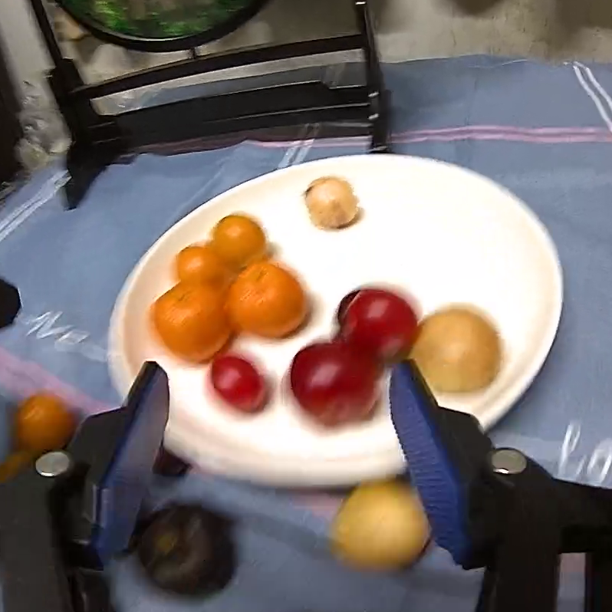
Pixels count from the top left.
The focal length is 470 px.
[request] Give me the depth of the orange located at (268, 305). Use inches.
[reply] I'd say 10 in.
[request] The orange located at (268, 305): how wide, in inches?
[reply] My estimate is 2 in.
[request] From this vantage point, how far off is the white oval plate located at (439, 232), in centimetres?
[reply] It's 30 cm away.
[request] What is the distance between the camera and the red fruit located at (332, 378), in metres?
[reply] 0.19 m or so.
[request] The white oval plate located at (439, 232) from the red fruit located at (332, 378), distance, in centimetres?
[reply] roughly 15 cm
